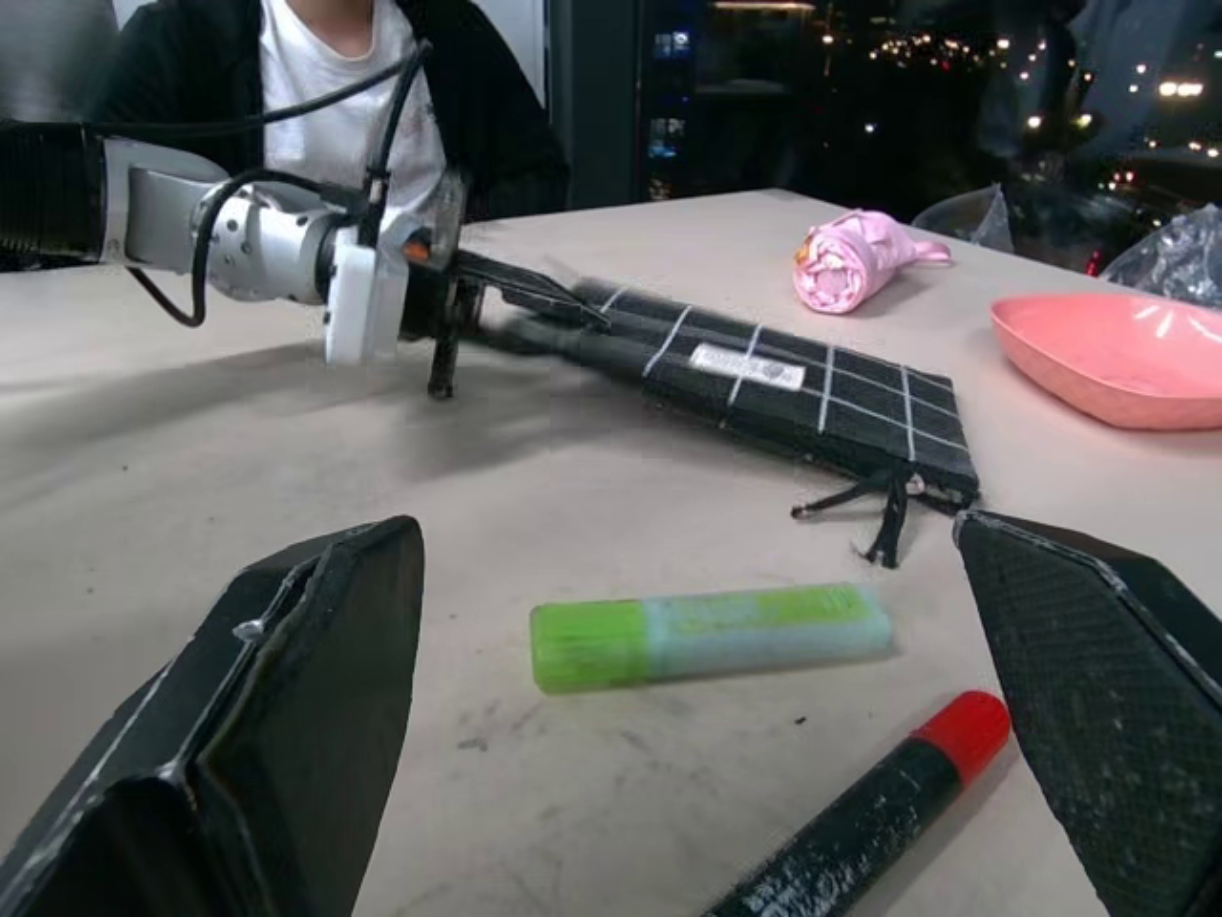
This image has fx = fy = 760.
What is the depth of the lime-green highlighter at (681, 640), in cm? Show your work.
Actual size ≈ 11.3 cm
Edge pixels: (533, 650), (890, 626)
Size in pixels = √((890 − 533)² + (650 − 626)²) = 358 px
Depth = focal length × actual size / size in pixels = 760 × 11.3 / 358 = 24.0 cm
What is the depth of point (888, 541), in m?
0.29
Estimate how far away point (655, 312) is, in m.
0.40
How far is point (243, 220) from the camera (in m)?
0.32
